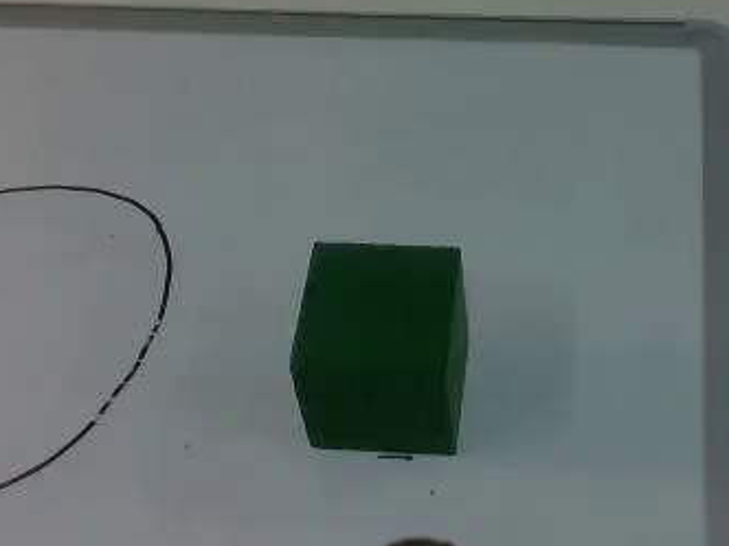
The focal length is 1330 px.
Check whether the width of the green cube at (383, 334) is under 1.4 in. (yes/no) no
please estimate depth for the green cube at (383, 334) Looks like 40.2 cm.
